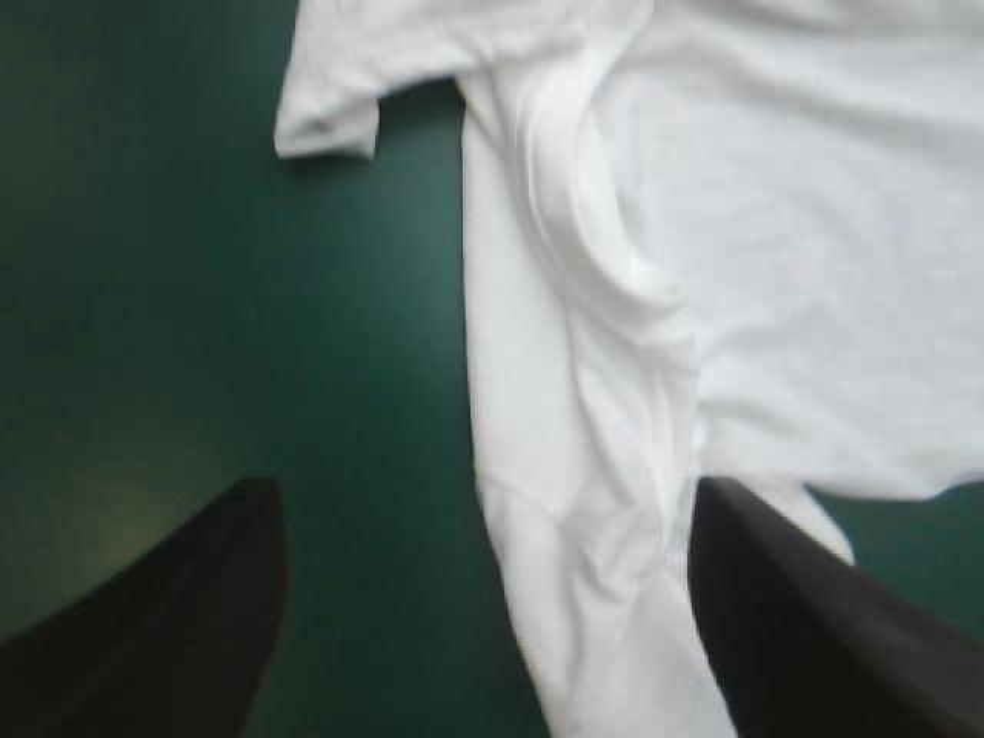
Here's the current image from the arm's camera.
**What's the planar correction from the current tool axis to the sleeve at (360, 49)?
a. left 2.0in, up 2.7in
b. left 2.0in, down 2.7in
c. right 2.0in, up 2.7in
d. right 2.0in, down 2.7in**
a

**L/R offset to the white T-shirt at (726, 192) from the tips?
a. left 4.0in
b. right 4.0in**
b

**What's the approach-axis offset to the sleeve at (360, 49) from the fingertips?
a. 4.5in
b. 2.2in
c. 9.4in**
c

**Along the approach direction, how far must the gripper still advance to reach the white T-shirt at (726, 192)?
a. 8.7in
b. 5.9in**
a

